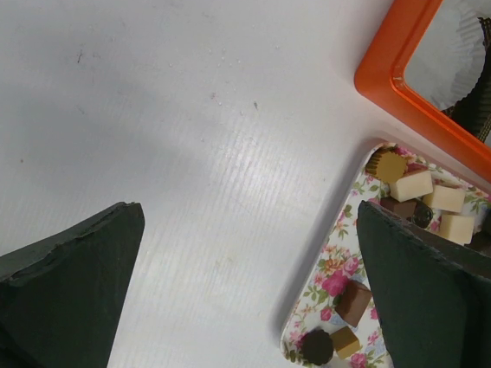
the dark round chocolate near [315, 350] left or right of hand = right
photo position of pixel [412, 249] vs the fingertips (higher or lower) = lower
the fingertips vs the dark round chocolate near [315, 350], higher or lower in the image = higher
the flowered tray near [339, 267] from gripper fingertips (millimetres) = 224
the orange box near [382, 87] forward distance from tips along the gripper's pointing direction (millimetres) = 148
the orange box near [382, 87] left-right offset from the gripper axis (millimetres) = right 101
